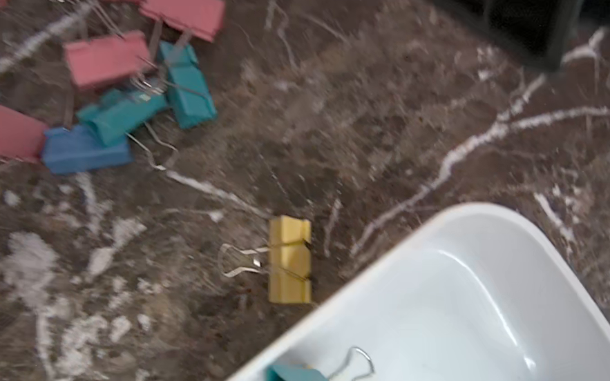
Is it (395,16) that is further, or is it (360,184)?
(395,16)

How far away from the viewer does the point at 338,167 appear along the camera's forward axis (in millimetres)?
330

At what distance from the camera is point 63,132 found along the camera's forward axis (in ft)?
0.939

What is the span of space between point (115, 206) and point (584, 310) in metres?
0.283

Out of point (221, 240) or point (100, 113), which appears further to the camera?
point (221, 240)

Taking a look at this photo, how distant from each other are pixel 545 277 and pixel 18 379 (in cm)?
31.7

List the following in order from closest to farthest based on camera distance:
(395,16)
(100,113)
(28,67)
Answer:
(100,113), (28,67), (395,16)

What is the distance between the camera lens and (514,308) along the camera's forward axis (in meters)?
0.321

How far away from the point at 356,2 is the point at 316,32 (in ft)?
0.131

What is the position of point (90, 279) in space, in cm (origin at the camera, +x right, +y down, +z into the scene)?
(-13.8, 5.3, 28.2)

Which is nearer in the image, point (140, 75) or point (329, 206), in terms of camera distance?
point (140, 75)

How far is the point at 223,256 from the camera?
30.2 cm

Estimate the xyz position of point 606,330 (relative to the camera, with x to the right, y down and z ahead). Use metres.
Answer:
(0.161, 0.072, 0.272)

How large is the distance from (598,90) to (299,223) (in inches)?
10.08

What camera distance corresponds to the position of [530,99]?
1.215 feet

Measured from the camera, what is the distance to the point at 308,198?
12.65 inches

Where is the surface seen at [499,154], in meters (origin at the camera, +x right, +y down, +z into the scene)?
(0.138, -0.024, 0.356)

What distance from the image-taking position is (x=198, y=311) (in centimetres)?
29.2

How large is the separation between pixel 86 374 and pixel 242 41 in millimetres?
234

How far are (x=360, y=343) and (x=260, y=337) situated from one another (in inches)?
2.57

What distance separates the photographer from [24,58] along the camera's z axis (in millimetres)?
299

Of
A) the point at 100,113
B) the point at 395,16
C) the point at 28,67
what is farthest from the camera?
the point at 395,16

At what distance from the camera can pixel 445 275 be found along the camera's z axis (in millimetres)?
327
